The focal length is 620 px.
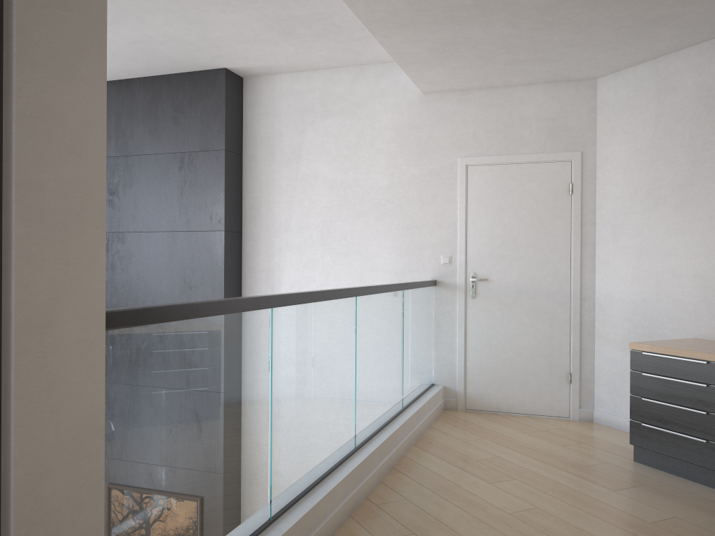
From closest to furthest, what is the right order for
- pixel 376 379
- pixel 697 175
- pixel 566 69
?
pixel 376 379, pixel 697 175, pixel 566 69

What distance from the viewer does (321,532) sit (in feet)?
8.73

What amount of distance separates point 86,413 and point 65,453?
94 mm

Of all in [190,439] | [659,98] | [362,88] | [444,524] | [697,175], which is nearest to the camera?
[190,439]

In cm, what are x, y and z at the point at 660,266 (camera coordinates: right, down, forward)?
(213, -1, 435)

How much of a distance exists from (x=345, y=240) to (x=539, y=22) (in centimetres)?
250

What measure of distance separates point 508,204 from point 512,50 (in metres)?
1.30

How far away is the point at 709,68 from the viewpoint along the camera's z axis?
13.2ft

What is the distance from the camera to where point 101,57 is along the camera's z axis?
4.66ft

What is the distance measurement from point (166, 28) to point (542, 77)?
291cm

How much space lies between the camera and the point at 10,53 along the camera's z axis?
1.20 m

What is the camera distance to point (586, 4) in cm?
350

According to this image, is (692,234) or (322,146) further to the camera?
(322,146)

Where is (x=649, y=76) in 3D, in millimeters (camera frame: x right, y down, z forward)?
(2094, -1373, 4436)

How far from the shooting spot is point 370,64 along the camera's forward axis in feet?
18.0

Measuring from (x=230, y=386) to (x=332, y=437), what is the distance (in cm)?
107

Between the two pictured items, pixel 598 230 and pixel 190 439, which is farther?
pixel 598 230

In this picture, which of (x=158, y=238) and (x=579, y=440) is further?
(x=158, y=238)

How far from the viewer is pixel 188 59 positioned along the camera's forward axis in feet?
17.7

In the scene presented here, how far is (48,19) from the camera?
128 cm

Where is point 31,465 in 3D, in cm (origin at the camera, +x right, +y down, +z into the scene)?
(-66, 40, 125)

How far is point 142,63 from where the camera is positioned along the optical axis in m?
5.48

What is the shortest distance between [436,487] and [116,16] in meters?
3.86
